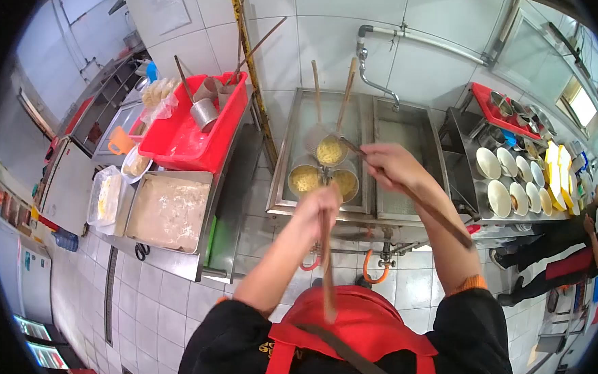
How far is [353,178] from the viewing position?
627 millimetres

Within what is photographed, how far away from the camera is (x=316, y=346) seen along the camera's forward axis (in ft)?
0.683

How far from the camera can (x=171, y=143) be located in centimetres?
77.4

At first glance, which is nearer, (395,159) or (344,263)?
(395,159)

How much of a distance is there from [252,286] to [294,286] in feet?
3.525

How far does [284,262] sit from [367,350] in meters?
0.203

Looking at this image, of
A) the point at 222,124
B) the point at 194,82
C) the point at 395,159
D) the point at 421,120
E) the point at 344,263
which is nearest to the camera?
the point at 395,159

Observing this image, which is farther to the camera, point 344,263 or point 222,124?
point 344,263

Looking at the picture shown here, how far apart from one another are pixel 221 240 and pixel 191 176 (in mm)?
338

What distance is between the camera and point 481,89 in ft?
1.870

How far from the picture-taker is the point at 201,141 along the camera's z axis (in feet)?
2.533

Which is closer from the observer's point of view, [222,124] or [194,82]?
[222,124]

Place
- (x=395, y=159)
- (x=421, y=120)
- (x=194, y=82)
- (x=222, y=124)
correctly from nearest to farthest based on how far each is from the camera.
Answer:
(x=395, y=159), (x=222, y=124), (x=194, y=82), (x=421, y=120)

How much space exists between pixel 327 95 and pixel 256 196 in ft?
3.367

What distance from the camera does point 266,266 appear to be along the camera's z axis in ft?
1.161

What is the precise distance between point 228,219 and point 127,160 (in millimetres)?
565

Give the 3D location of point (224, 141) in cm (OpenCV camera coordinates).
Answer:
(-26.4, -16.0, 69.7)

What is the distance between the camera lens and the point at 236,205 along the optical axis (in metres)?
0.949

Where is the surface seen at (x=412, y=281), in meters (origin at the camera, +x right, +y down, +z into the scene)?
(0.816, 0.696, 1.252)

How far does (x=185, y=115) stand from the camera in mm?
812

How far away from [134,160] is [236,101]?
0.527m

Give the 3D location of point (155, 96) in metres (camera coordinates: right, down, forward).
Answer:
(-0.705, -0.432, 0.775)

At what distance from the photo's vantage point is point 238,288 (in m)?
0.365
